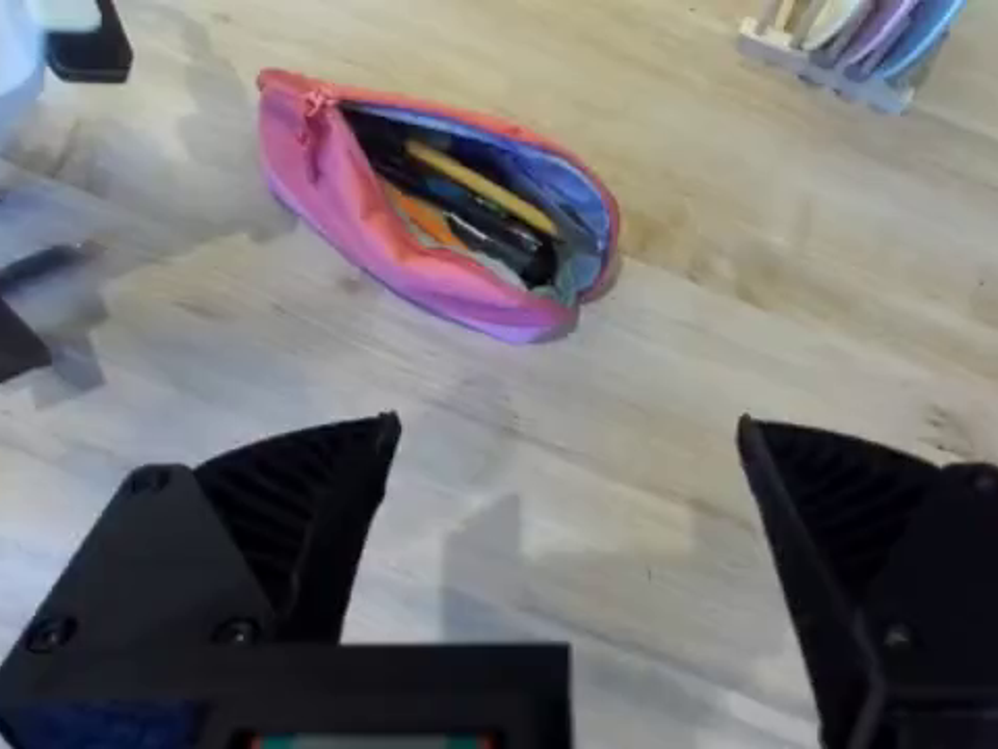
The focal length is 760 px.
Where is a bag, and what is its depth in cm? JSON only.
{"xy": [431, 209], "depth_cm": 45.1}
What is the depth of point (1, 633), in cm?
41.3
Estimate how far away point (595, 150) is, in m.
0.51
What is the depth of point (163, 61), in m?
0.50
